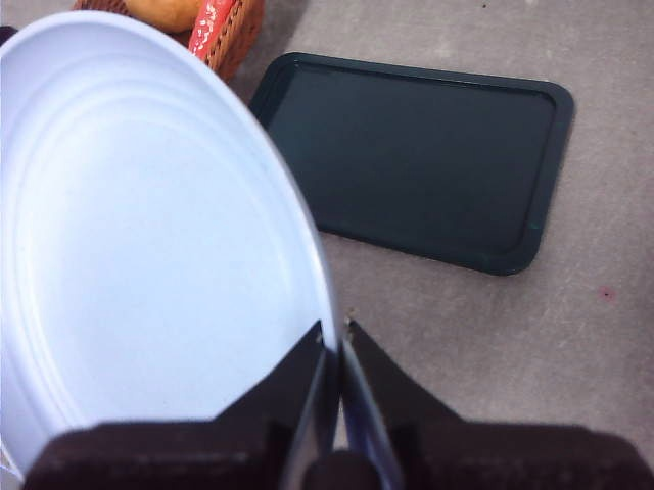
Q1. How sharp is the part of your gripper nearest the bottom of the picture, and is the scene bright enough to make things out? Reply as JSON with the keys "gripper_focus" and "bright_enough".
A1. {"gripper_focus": "blurry", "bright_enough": true}

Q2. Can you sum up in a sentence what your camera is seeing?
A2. My gripper is holding a pale, round dish over a grey surface, with a dark rectangular tray and part of a brown woven basket nearby.

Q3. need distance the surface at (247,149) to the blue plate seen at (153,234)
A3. 56 millimetres

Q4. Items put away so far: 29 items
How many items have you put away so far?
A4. 29 items.

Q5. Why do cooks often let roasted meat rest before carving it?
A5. Resting helps the meat hold on to its juices when it is cut.

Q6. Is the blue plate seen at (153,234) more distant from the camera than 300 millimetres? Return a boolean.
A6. false

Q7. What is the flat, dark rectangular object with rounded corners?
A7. It looks like a tray.

